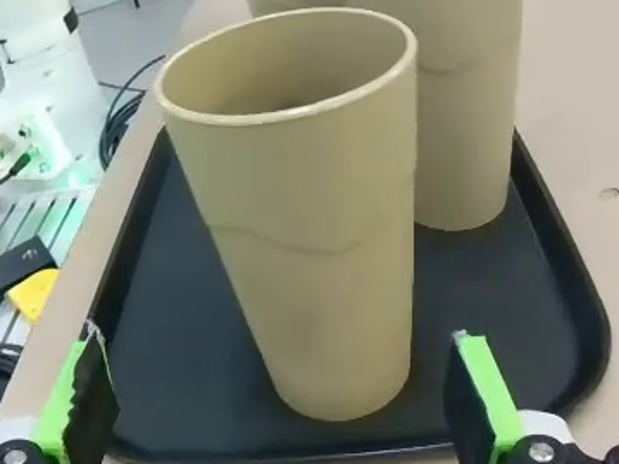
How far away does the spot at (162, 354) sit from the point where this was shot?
31.2 cm
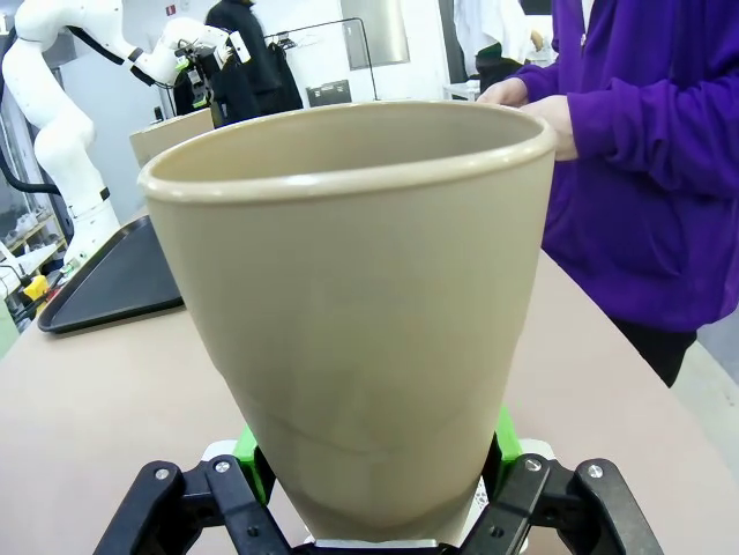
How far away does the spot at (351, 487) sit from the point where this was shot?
9.3 cm
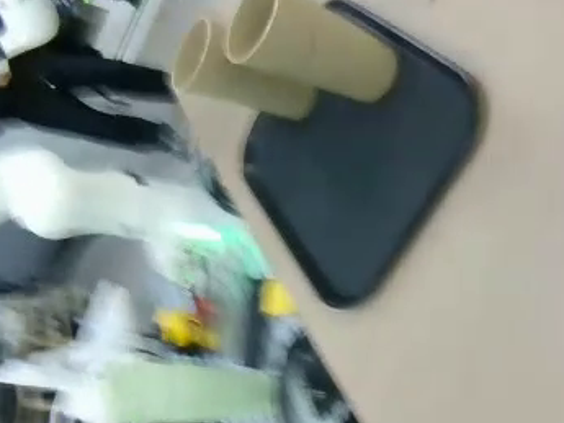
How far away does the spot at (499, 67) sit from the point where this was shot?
48.2 cm
